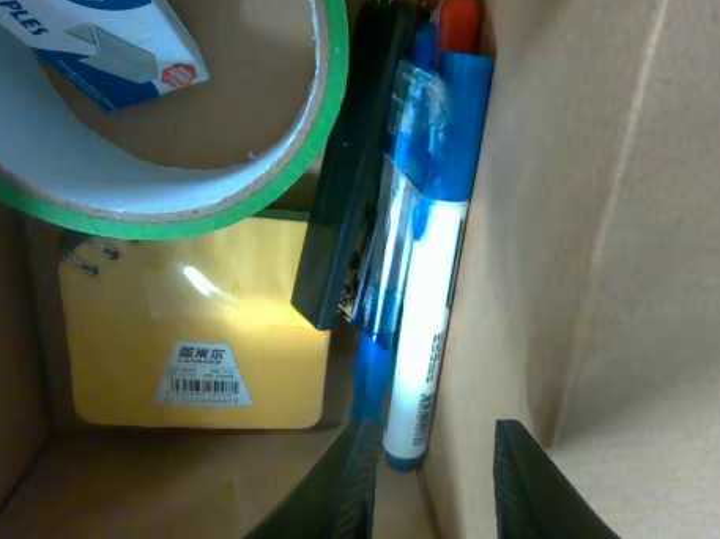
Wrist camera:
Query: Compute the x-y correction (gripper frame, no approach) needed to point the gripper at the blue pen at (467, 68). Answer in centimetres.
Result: right 0.7 / up 6.0
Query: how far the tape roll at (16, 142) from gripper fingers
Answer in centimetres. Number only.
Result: 11.1
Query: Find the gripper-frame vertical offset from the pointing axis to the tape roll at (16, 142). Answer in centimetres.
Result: up 4.7
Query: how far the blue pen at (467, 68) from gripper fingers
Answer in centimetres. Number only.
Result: 8.9
